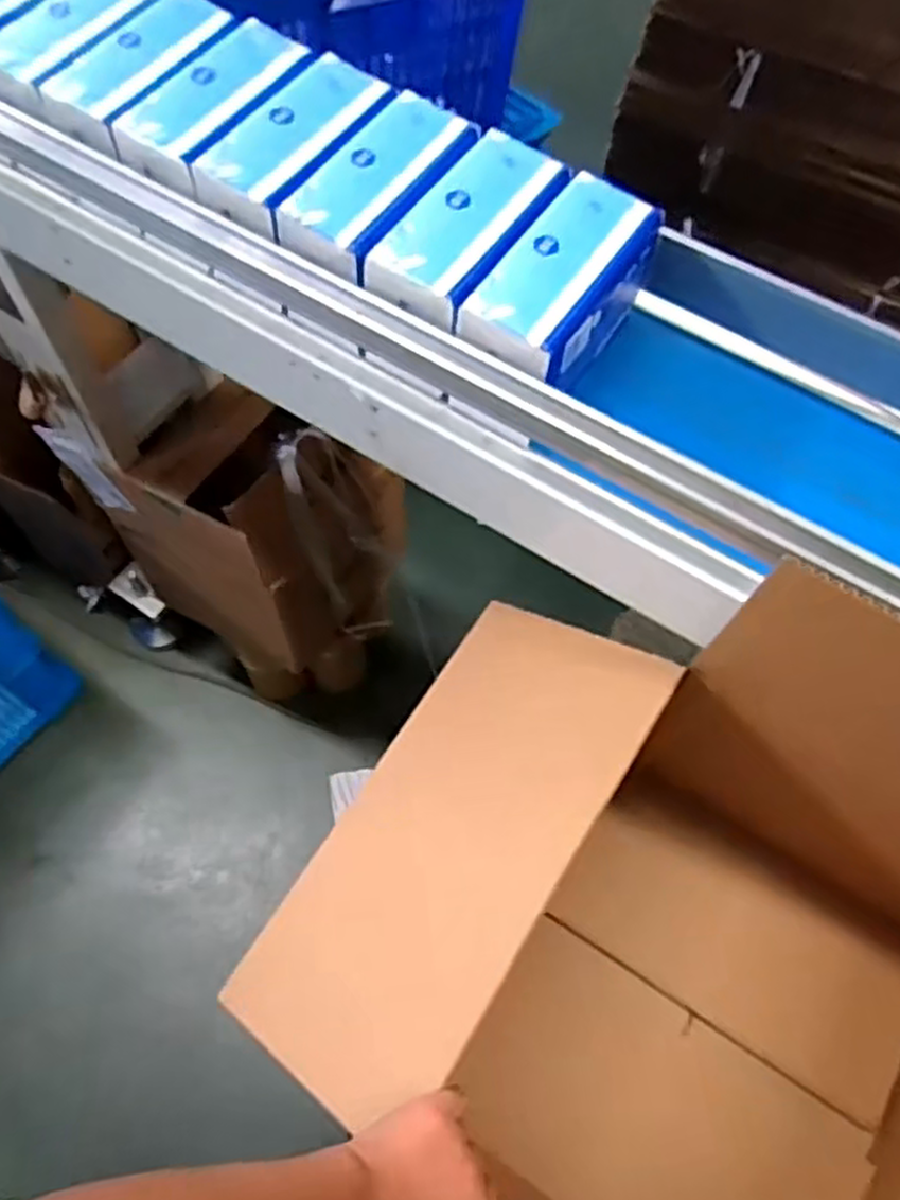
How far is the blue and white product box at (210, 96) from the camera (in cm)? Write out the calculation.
Endpoints: (264, 24), (141, 172)
Actual size ≈ 12.6 cm
Size in pixels = √((264 − 141)² + (172 − 24)²) = 192 px
Focal length ≈ 830 px
Distance from the camera = focal length × actual size / size in pixels = 830 × 12.6 / 192 = 54.5 cm
